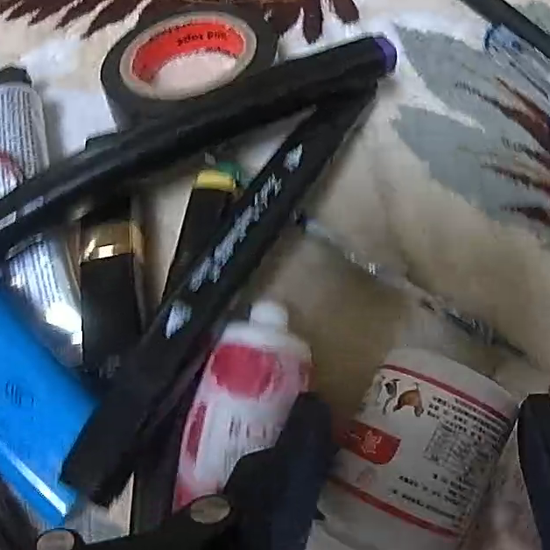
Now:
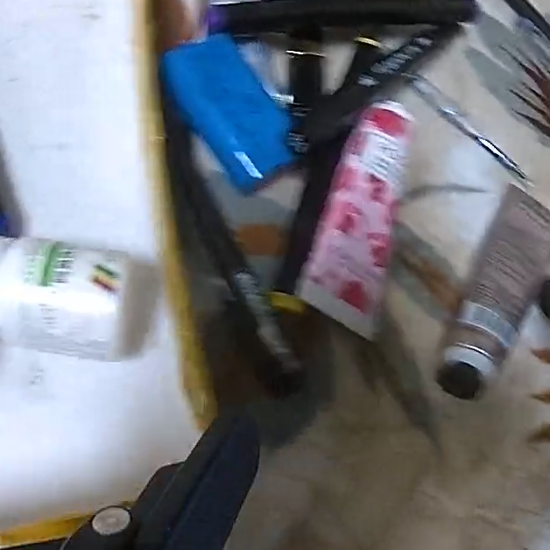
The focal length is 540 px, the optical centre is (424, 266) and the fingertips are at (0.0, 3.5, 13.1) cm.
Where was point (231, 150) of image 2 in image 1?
[23, 479]
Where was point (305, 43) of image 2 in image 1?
[106, 229]
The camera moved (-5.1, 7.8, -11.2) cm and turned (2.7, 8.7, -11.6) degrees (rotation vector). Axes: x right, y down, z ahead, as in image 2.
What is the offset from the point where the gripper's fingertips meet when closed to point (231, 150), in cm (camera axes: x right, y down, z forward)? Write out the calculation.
Match in image 1: (23, 479)
Lens distortion: too large to triangulate
Estimated depth ≈ 19.0 cm
Right of the camera ≈ -7.2 cm
Down from the camera ≈ -4.3 cm
From the fingertips = (right, down, depth) − fingertips = (-7.2, -4.3, 19.0) − (0.0, 3.5, 13.1) = (-7.2, -7.8, 5.9) cm
Between the fingers? no
